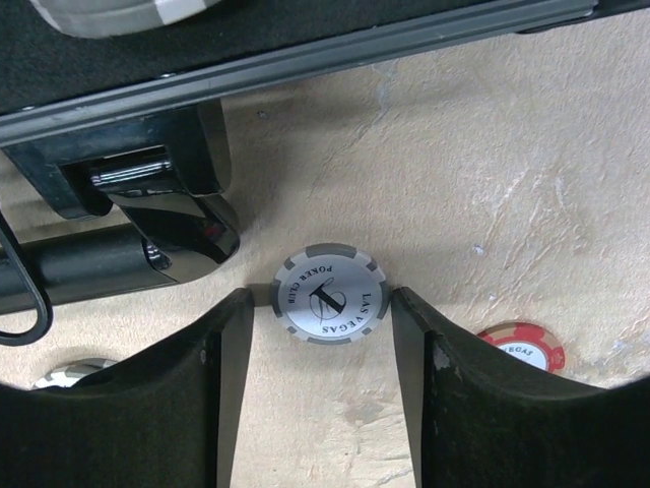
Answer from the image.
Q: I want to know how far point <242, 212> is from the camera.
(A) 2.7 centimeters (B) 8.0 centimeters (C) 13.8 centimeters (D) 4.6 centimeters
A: C
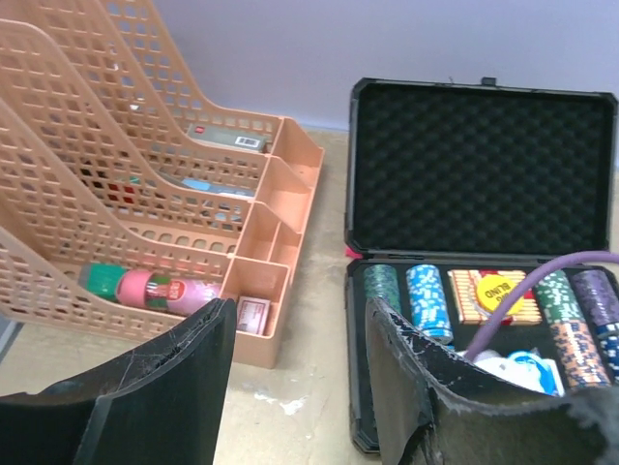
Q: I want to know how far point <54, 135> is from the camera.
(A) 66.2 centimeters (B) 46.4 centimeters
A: B
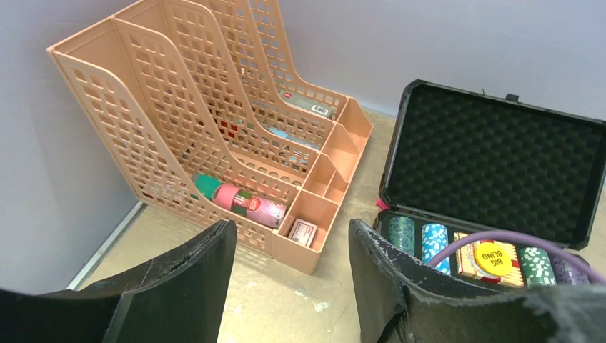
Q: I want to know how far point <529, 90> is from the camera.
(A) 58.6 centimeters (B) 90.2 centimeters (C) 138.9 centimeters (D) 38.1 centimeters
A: A
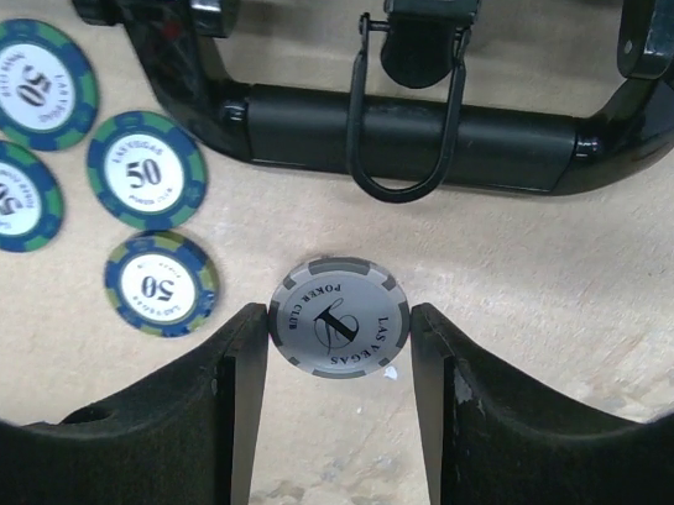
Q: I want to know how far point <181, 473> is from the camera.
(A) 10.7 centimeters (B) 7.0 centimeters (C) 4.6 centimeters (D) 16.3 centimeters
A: B
